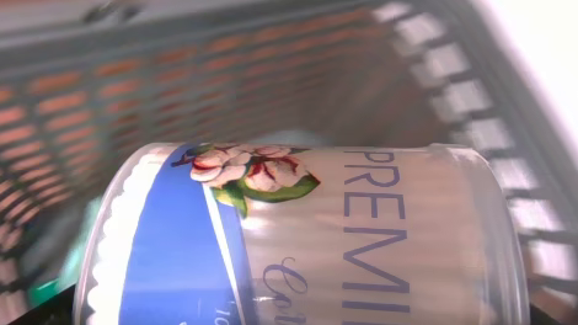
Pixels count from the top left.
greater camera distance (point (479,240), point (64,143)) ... Point (64,143).
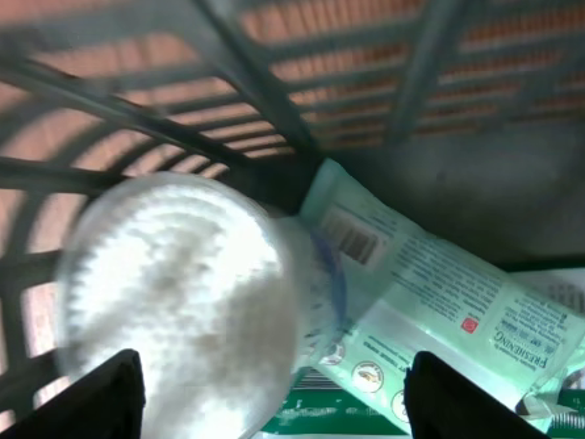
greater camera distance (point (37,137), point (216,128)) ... Point (216,128).
